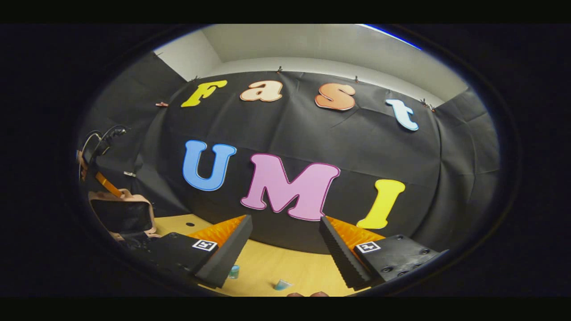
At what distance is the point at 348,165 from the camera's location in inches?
20.39

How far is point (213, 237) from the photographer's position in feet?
0.272

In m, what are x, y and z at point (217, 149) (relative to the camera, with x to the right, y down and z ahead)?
(-0.356, -0.129, 0.632)

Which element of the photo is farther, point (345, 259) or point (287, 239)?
point (287, 239)

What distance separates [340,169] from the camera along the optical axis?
0.523m

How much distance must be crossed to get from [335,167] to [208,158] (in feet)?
2.111

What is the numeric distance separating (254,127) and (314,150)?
1.028 ft

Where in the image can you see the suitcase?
(120, 214)

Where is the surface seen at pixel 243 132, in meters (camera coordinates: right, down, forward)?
(-0.207, -0.215, 0.617)

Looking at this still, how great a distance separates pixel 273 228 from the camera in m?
0.572

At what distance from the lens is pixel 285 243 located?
56.8 centimetres

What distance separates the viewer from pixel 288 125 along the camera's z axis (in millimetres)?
576

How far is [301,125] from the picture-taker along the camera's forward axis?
0.565m

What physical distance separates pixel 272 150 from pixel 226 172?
26.0 cm

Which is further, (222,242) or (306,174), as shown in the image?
(306,174)

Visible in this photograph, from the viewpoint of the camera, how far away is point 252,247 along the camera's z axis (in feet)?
1.999

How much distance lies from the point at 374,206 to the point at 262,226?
528mm

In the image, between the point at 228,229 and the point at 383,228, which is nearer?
the point at 228,229
